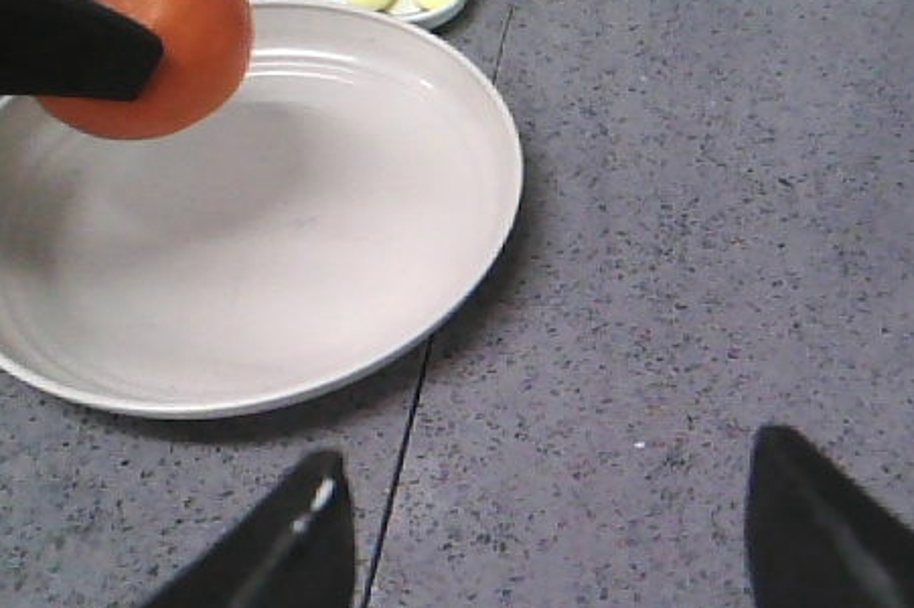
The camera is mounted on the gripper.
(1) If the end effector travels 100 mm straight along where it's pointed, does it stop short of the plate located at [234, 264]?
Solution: Yep.
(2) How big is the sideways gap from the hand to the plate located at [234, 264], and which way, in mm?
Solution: Left by 111 mm.
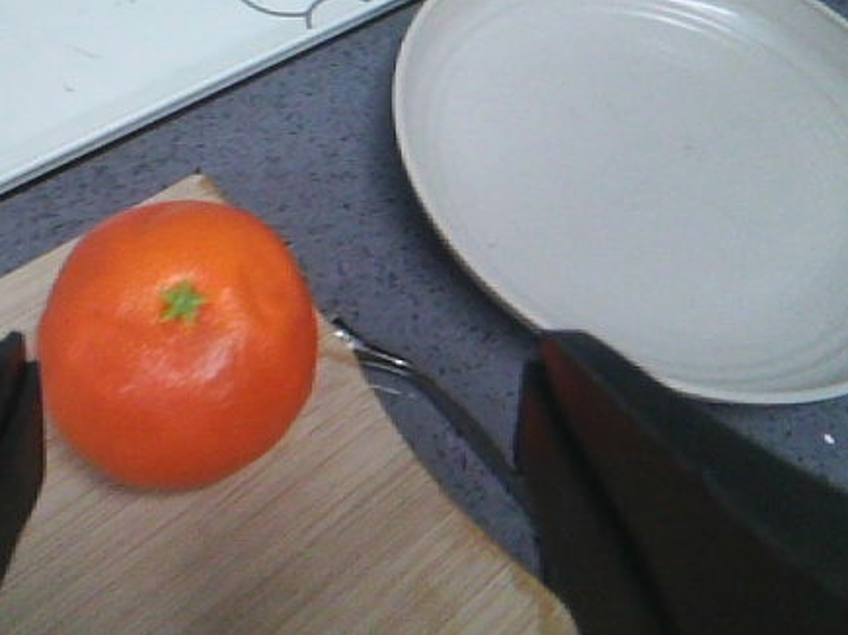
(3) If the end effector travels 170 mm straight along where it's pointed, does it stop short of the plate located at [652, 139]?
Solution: Yep.
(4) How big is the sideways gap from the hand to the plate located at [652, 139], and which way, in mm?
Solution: Right by 140 mm.
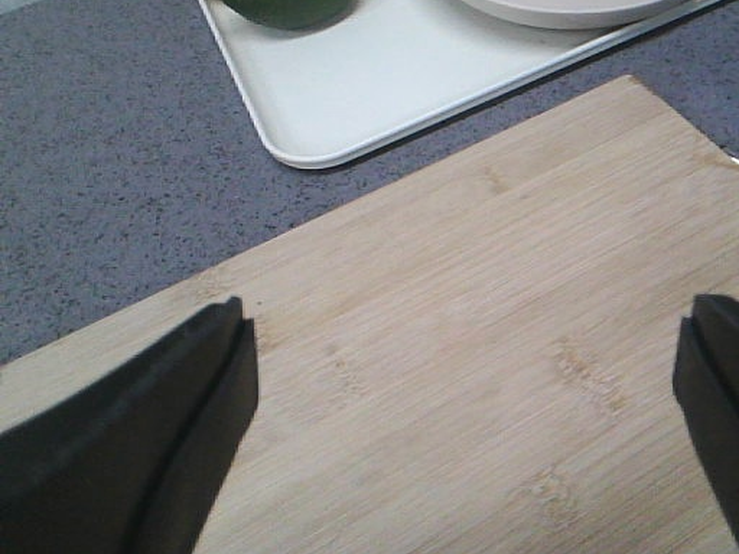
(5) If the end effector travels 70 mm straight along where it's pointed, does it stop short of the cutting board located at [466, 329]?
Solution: Yep.
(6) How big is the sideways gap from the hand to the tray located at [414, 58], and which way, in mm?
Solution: Left by 23 mm.
